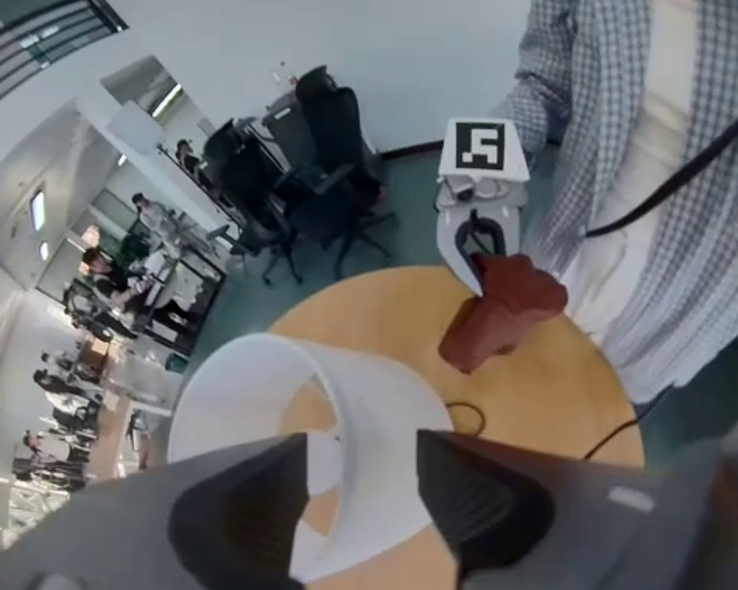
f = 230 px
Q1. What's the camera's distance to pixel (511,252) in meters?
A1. 0.25 m.

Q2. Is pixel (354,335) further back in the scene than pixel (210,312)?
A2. Nope.

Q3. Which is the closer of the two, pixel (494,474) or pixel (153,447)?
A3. Pixel (494,474).

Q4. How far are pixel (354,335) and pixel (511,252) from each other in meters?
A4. 0.37 m.

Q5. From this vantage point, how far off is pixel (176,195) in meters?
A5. 1.72 m.

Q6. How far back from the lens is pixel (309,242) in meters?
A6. 1.97 m.

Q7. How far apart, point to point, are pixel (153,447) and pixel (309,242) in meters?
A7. 2.89 m.

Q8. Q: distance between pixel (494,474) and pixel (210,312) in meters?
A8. 2.63 m.

